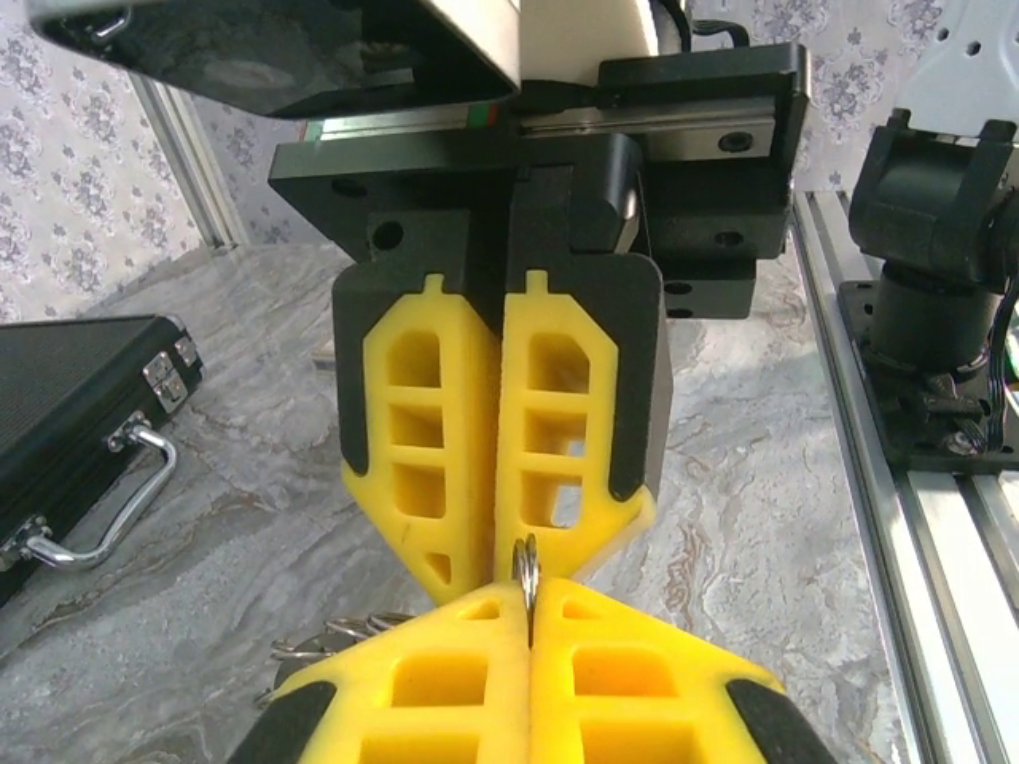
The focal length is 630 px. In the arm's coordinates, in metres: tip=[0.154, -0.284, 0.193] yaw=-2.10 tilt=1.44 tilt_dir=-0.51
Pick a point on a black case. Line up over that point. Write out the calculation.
Black case: pixel (75, 378)
Where the gripper would land: below the picture
Offset right in the picture ≈ -0.315 m
Offset up in the picture ≈ 0.283 m
Picture right, in the arm's axes = (cos(yaw), sin(yaw)) = (cos(-2.10), sin(-2.10)) = (-0.505, -0.863)
Picture up, in the arm's axes = (-sin(yaw), cos(yaw)) = (0.863, -0.505)
Move = offset right × picture right + offset up × picture up = -0.315 × (-0.505, -0.863) + 0.283 × (0.863, -0.505) = (0.403, 0.129) m
Target = tip + move = (0.154, -0.284) + (0.403, 0.129) = (0.557, -0.155) m
Distance to move = √(0.403² + 0.129²) = 0.423 m
Lined up before moving (within 0.02 m)? 0.423 ≥ 0.02, so no
